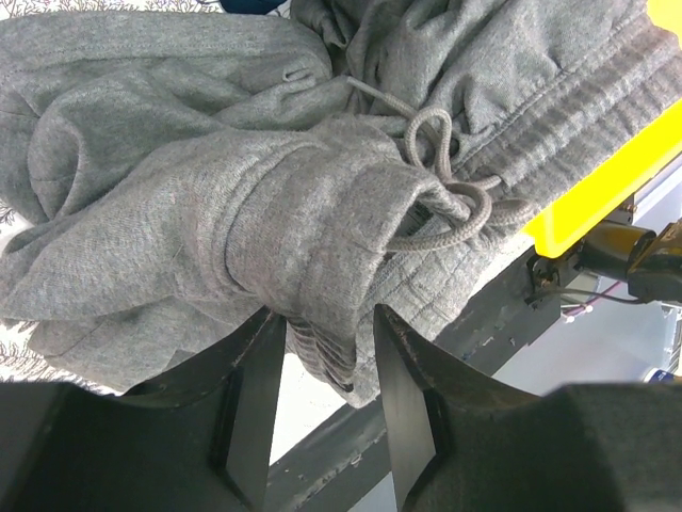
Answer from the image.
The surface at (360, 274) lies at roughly 12.9 cm from the camera.
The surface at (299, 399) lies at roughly 32.7 cm from the camera.
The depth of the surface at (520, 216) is 19.1 cm.
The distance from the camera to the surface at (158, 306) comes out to 19.1 cm.
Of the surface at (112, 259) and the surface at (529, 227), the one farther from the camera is the surface at (529, 227).
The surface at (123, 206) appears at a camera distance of 15.5 cm.
